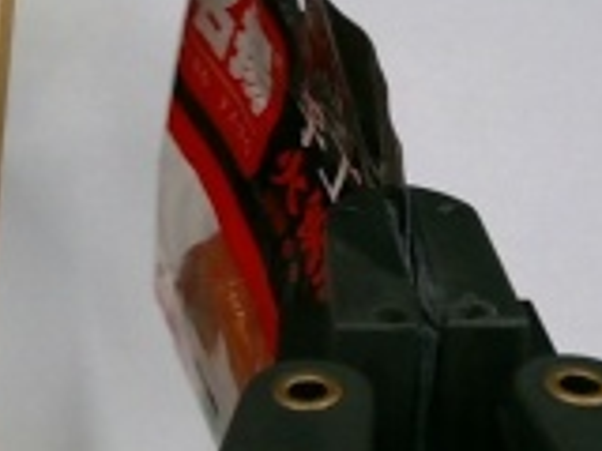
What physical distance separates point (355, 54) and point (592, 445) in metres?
0.076

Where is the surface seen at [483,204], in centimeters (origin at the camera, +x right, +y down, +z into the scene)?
(9.0, -1.0, 39.8)

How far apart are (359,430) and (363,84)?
6.8 cm

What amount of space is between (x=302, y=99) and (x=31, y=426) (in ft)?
0.667

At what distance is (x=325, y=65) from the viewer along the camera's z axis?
126 mm

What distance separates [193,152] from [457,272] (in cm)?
9.9

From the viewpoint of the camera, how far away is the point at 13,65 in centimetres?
42.4

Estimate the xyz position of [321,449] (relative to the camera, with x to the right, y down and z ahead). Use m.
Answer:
(0.002, 0.017, 0.063)

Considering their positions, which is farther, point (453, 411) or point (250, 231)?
point (250, 231)

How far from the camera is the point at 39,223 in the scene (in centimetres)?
35.3

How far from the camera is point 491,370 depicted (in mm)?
79

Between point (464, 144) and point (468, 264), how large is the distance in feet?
1.149

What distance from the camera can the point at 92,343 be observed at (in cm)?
31.6

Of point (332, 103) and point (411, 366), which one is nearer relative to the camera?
point (411, 366)

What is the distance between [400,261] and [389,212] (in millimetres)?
14

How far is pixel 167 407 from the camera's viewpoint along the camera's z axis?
30.1 cm

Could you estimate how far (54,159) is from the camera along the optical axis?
38.1cm

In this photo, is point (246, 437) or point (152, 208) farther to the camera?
point (152, 208)

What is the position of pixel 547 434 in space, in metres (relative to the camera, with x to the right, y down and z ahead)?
(0.020, 0.016, 0.064)

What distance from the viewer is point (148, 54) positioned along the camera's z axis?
445mm

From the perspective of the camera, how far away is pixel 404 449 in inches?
3.14

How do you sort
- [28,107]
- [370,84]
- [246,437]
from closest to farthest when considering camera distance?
[246,437]
[370,84]
[28,107]

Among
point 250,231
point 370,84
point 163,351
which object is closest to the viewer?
point 370,84
